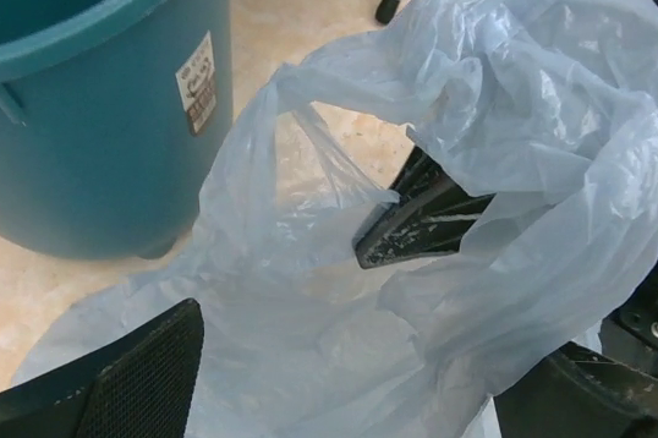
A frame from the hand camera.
By how much should the gripper move forward to bring its tips level with the teal bin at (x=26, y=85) (m)? Tell me briefly.
Answer: 0.081 meters more.
How far left/right must the TCP travel to sit in line with the teal bin (m)? Tell me briefly.
Answer: Roughly 0.113 meters left.
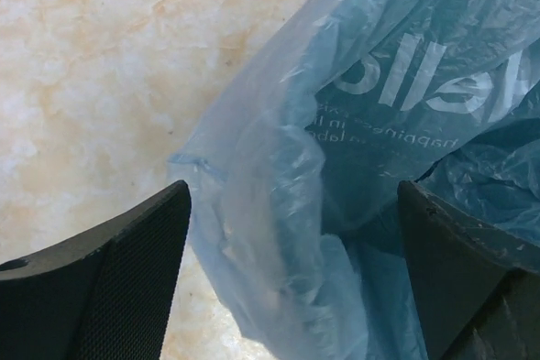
By how much should the gripper move forward to bring its tips level with the pale blue-grey trash bag at (x=457, y=60) (m)? Tell me briefly.
Answer: 0.108 meters more.
How far left/right must the TCP travel to sit in line with the pale blue-grey trash bag at (x=457, y=60) (m)? Tell me briefly.
Answer: Roughly 0.099 meters right.
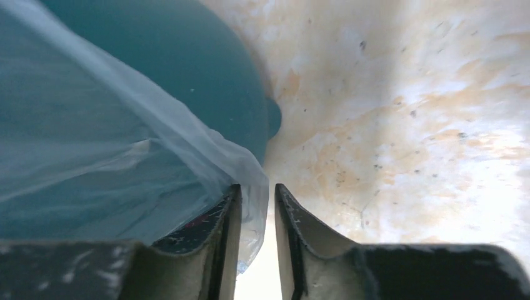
By how much should the gripper move forward to bring its tips level with the pale blue-grey trash bag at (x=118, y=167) (m)? Tell me briefly.
Answer: 0.007 meters more.
How far left/right must the TCP travel to sit in line with the pale blue-grey trash bag (m)? Tell me briefly.
Answer: Roughly 0.076 meters left.
